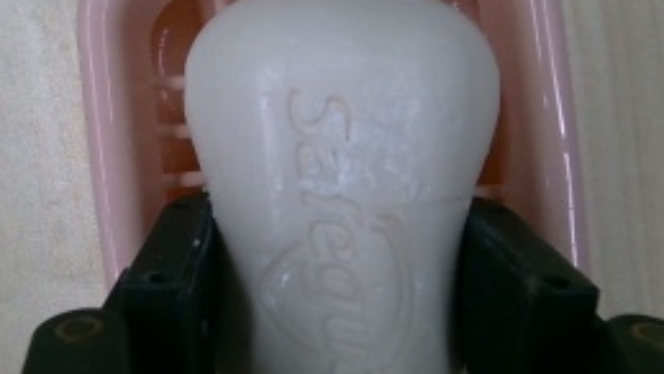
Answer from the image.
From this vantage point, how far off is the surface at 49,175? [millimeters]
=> 123 millimeters
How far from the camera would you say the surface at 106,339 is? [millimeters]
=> 62 millimeters
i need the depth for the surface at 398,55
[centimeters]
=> 7.2 centimeters
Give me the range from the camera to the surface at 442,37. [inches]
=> 3.0 inches
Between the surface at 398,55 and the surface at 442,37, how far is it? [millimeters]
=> 8 millimeters
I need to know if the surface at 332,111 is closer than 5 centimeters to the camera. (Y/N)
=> N
